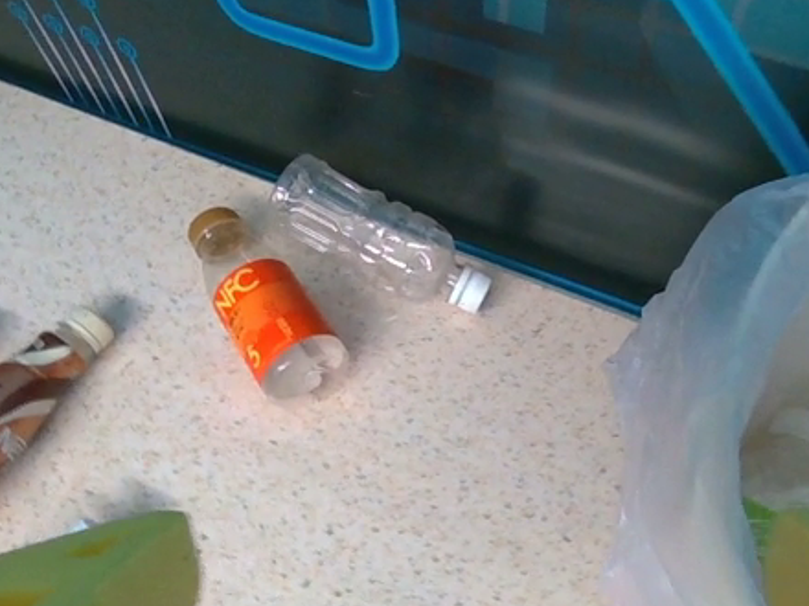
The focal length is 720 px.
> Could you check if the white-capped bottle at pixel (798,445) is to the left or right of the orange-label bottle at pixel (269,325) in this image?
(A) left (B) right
B
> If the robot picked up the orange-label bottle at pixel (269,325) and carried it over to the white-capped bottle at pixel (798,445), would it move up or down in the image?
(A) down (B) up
A
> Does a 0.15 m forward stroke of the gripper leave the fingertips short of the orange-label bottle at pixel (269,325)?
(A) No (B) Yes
B
